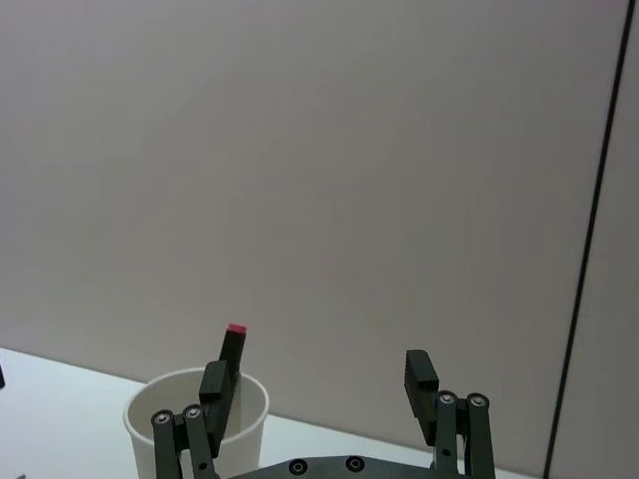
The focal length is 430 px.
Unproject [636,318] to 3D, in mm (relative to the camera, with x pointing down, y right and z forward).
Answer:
(58, 233, 320)

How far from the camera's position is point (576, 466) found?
1.169ft

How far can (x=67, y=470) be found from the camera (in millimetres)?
351

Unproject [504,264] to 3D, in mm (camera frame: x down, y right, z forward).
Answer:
(19, 146, 341)

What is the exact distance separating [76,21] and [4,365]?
40.1 cm

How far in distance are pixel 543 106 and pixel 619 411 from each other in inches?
9.52

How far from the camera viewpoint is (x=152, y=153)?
42.3 centimetres

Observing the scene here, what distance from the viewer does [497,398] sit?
1.201ft

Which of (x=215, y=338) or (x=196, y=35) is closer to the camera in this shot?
(x=196, y=35)

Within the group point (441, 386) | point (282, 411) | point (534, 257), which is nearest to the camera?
point (534, 257)

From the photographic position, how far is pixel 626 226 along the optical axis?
0.309m

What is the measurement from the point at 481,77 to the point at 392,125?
0.239ft

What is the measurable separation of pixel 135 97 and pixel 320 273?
24.9 cm

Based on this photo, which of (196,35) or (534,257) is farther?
(196,35)

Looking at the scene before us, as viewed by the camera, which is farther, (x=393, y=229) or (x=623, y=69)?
(x=393, y=229)

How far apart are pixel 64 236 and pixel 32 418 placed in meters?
0.193

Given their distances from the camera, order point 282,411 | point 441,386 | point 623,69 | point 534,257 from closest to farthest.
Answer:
point 623,69 → point 534,257 → point 441,386 → point 282,411

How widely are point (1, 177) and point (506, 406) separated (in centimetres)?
58.0

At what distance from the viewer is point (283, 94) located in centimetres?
37.0

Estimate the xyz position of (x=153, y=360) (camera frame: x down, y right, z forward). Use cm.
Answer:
(13.6, -18.7, 47.8)

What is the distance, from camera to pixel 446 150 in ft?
1.107

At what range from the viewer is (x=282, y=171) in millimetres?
385

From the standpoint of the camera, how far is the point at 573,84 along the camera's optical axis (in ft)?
0.987
